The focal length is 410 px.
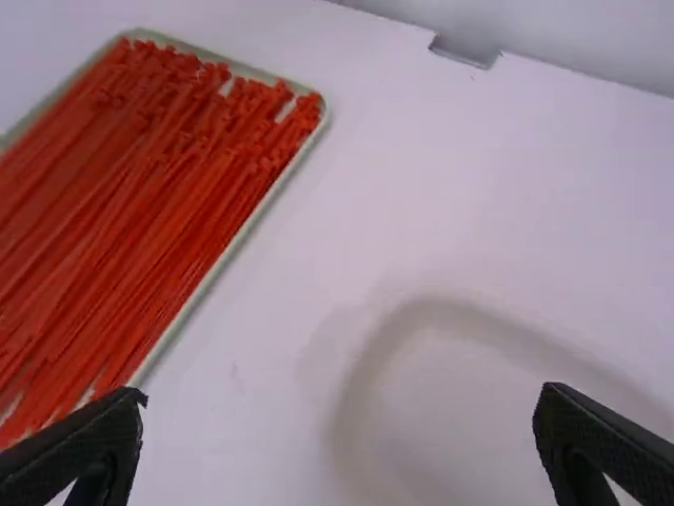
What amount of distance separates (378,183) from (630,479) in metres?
0.292

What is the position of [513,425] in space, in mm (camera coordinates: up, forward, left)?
(-103, 252, -108)

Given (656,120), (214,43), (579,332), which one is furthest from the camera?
(214,43)

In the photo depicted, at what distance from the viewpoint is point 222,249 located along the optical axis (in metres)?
0.313

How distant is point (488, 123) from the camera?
1.186 feet

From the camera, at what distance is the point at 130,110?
15.10 inches

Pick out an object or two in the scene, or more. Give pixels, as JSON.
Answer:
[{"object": "cable ties", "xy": [117, 221]}]

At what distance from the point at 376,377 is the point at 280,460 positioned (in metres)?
0.078

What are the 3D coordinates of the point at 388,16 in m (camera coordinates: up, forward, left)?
(0.264, 0.449, -0.054)

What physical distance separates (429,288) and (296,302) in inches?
3.79

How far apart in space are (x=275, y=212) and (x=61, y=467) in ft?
0.907

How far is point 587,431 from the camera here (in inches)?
2.96

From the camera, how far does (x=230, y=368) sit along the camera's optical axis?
28.3 centimetres

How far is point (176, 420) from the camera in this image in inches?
10.65

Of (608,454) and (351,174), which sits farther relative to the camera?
(351,174)

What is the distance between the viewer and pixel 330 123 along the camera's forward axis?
373 mm

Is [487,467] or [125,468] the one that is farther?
[487,467]

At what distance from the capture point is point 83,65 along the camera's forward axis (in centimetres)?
41.7
